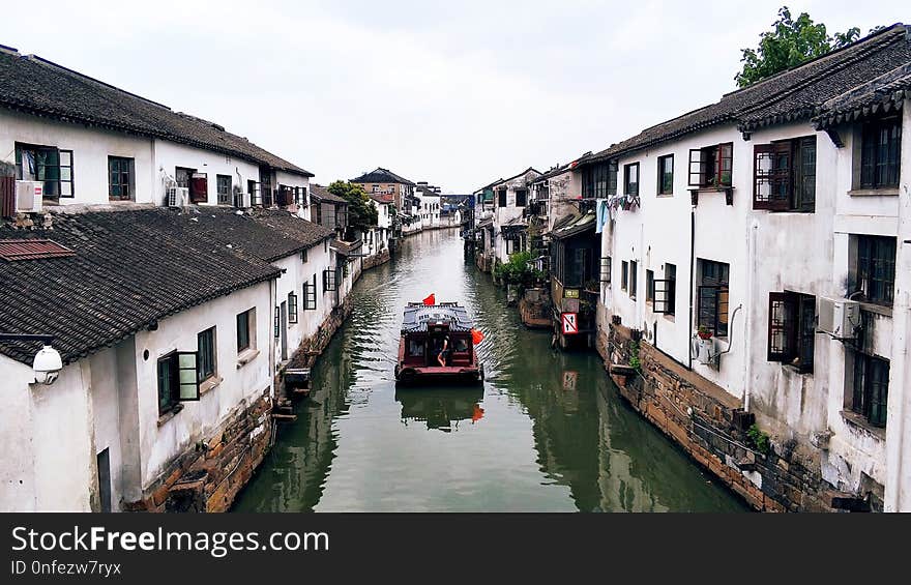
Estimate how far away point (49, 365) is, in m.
7.086
